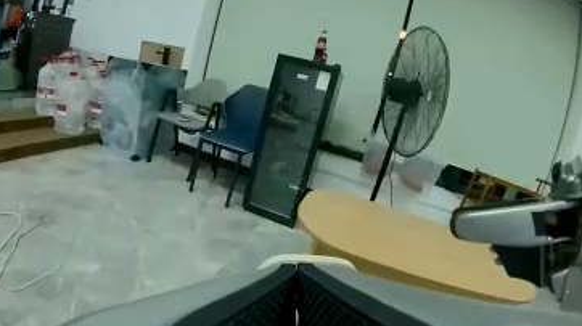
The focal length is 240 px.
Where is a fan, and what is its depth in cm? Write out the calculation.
Location: (417, 87)
Edge pixels: (379, 108), (439, 123)
Apparent span = √((439 - 379)² + (123 - 108)²) = 62 px
Physical span ≈ 38.4 cm
Depth = focal length · physical span / apparent span = 240 · 38.4 / 62 = 148.6 cm
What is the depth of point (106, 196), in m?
1.238
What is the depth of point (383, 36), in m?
1.896
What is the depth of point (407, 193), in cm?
175.3
